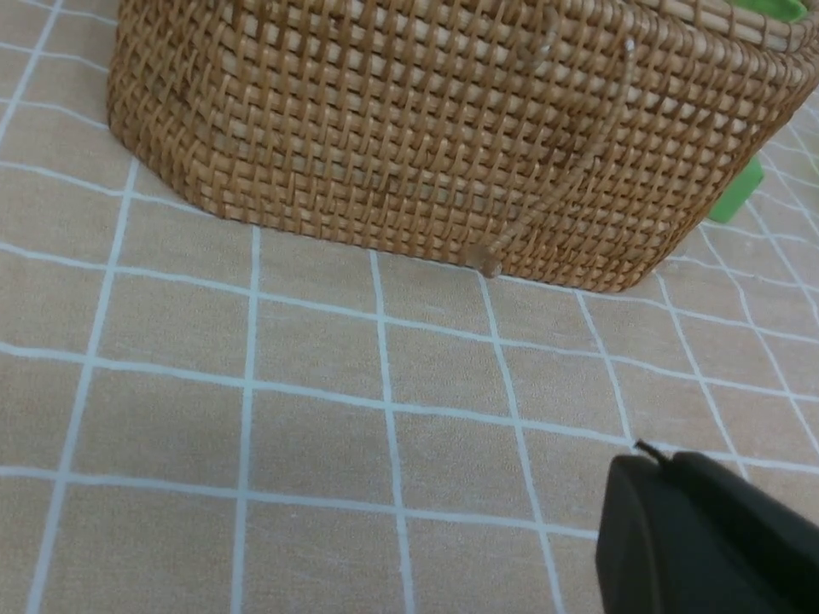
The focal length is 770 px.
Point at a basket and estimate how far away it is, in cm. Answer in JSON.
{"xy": [457, 128], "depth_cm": 26.1}
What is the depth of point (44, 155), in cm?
28.0
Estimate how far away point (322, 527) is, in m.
0.216
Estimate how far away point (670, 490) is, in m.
0.100
